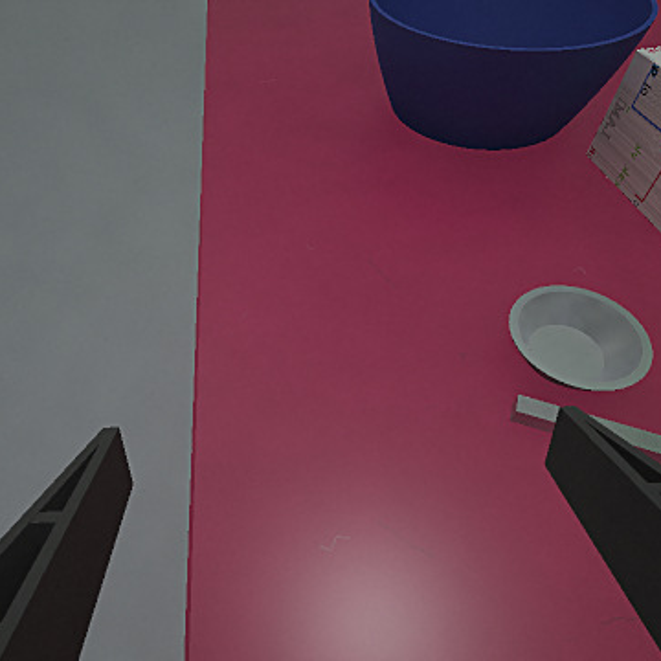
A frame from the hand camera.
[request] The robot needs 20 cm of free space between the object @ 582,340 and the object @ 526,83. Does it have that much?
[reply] no
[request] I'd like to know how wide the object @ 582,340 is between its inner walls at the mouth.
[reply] 5 cm
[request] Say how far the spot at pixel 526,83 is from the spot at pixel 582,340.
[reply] 15 cm
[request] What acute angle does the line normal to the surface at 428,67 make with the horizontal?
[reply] 14 deg
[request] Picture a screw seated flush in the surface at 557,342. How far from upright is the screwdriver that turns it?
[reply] 0 deg
